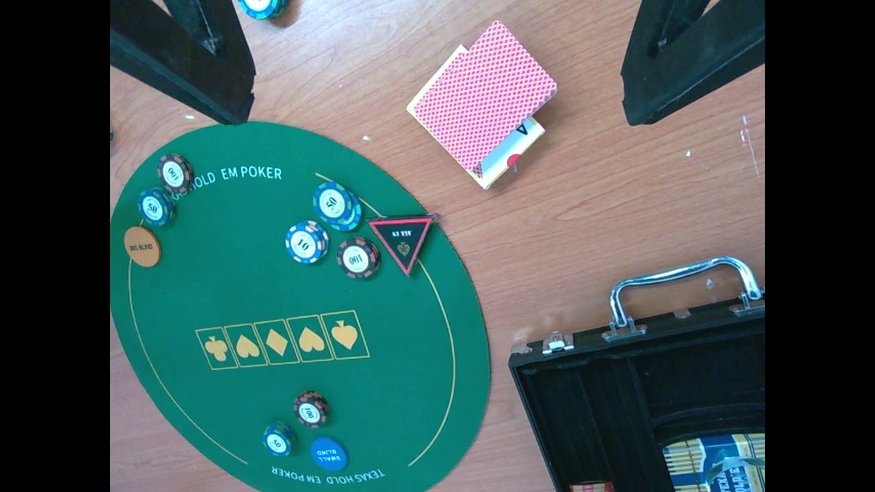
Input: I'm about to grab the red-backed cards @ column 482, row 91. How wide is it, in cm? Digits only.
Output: 8.8
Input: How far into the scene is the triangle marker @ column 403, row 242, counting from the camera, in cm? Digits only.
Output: 36.6
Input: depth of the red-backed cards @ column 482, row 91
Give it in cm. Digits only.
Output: 29.2
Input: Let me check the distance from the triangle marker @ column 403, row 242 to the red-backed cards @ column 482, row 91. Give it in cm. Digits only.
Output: 14.8
